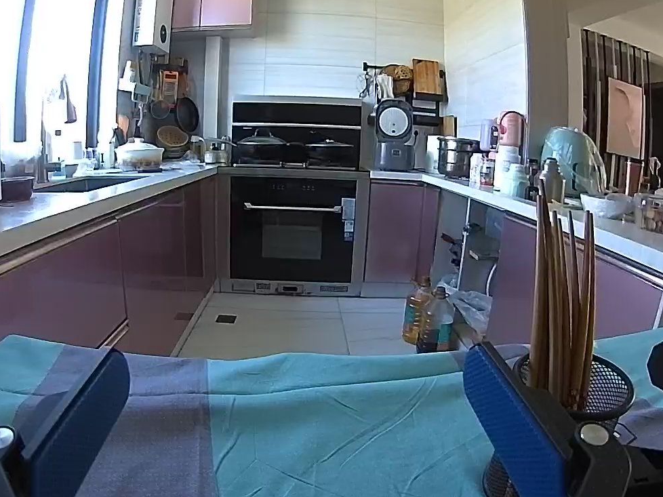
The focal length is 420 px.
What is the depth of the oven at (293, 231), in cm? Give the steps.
True size ≈ 82.6 cm
Edge pixels: (229, 229), (364, 234)
Size in pixels = √((364 - 229)² + (234 - 229)²) = 135 px
Distance from the camera = focal length · true size / size in pixels = 420 · 82.6 / 135 = 257.0 cm
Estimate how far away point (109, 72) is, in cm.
211.8
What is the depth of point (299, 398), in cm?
34.6
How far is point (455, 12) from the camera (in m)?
2.47
